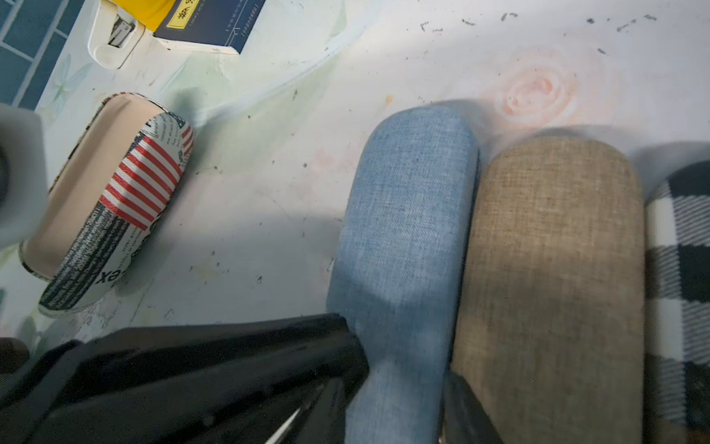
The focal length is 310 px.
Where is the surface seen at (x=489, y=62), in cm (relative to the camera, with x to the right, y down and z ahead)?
(8.3, -9.2, 18.0)

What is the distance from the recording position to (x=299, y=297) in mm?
204

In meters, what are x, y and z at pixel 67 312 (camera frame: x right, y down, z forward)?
(-0.204, 0.060, 0.252)

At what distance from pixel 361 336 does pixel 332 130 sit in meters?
0.142

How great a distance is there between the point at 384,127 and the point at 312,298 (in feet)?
0.351

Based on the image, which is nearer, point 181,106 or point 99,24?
point 181,106

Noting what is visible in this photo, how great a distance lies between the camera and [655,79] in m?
0.136

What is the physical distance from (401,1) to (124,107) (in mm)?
239

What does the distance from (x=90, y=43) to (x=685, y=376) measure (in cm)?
55.1

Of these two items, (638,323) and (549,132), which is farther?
(549,132)

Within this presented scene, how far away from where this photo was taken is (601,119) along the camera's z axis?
0.143 meters

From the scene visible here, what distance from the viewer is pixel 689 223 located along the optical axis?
9.4 cm

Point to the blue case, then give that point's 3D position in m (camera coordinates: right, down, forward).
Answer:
[406,235], at (0.023, 0.005, 0.135)

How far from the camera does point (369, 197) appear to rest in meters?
0.150

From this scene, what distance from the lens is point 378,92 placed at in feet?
0.705

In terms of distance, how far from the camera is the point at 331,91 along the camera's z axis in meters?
0.236

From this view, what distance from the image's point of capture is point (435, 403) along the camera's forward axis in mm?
120

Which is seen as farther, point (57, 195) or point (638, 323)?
point (57, 195)
